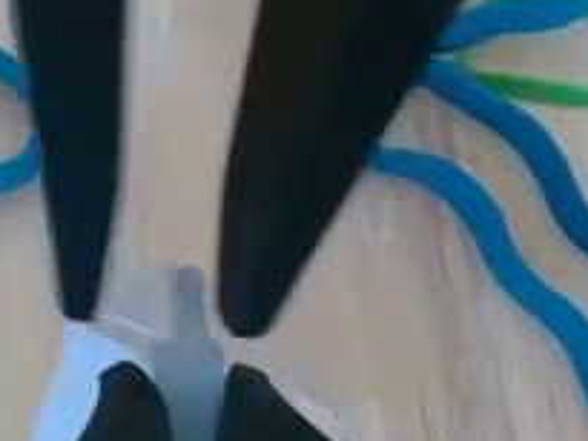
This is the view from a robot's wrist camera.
Q: Depth reading at the point at (x=242, y=1)? A rough figure will do.
A: ~30 cm.
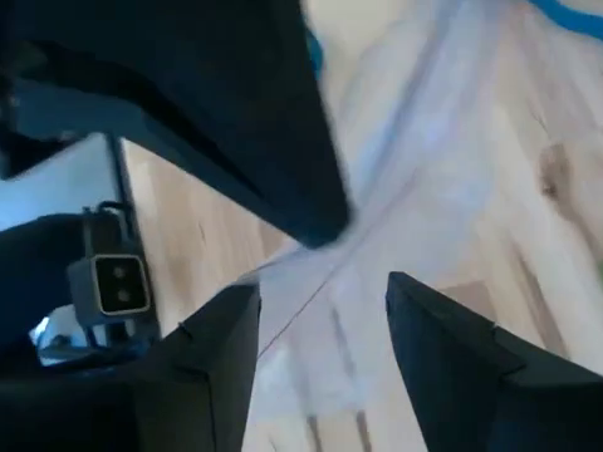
Q: Depth reading at the point at (x=390, y=91)? A rough figure will do.
A: ~26 cm.
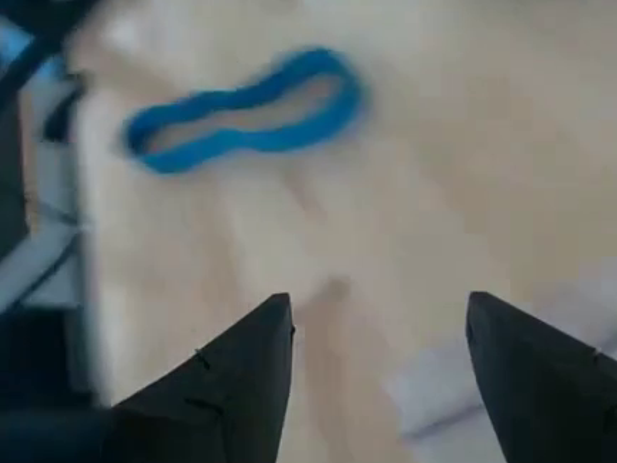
Q: Depth reading at the point at (x=406, y=412)? A rough figure will do.
A: ~14 cm.
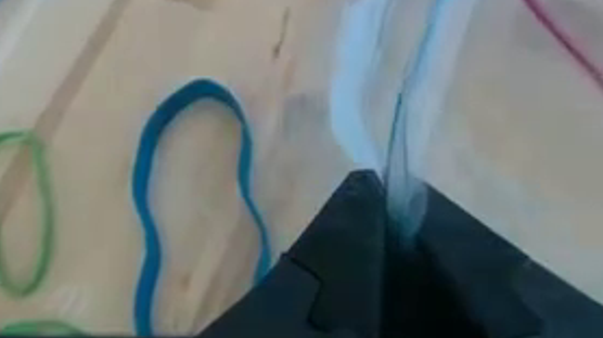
Q: Depth reading at the point at (x=371, y=198)? A rough figure will do.
A: ~10 cm.
